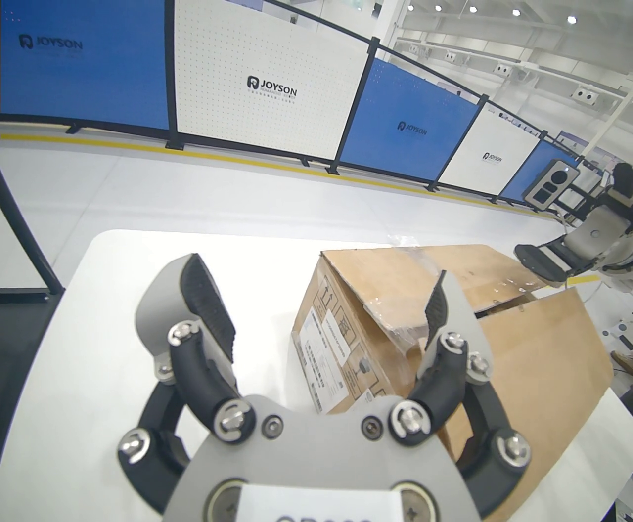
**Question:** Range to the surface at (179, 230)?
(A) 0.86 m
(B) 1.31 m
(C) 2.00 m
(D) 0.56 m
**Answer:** (B)

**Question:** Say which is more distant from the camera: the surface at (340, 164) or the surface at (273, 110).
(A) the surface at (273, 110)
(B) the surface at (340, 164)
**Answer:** (B)

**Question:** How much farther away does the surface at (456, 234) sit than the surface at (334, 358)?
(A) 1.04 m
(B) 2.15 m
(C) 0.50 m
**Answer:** (B)

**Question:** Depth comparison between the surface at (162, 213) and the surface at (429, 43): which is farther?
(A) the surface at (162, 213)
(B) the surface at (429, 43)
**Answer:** (B)

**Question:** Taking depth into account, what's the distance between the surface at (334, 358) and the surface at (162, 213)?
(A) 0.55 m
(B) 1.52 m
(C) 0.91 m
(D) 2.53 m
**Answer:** (B)

